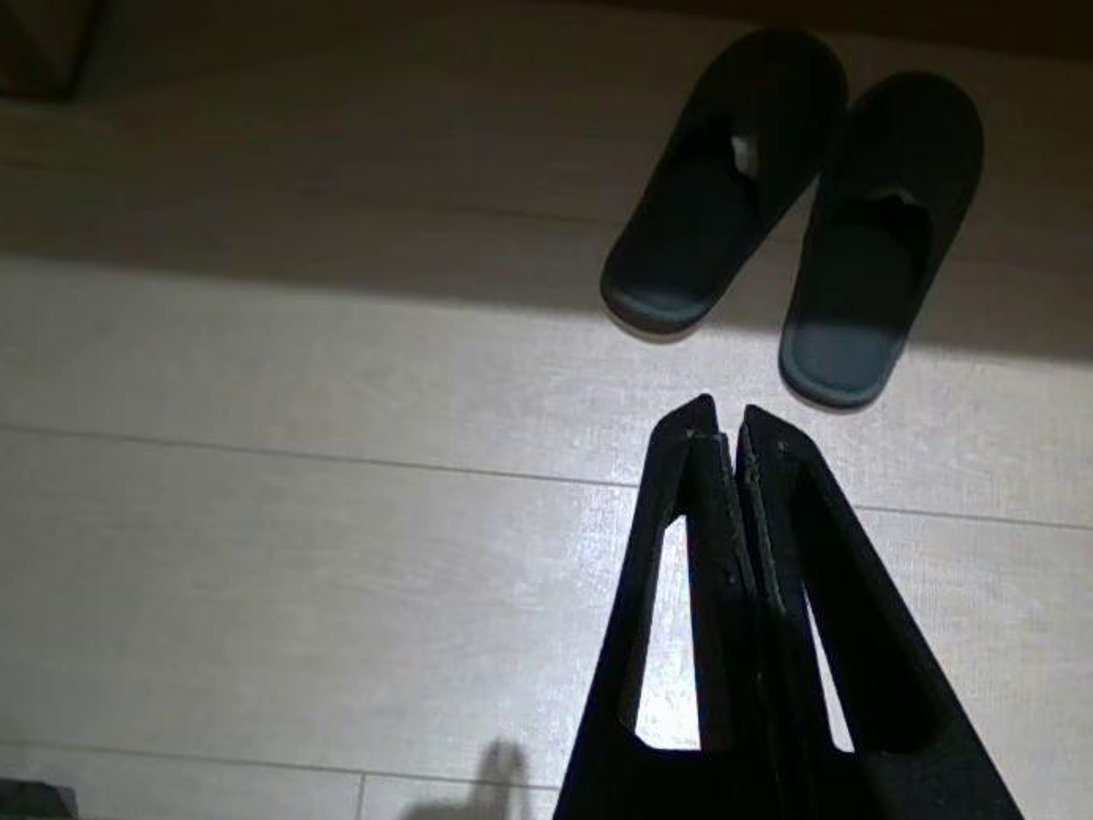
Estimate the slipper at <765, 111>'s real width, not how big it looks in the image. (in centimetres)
9.6 cm

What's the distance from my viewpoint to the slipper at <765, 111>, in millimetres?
724 mm

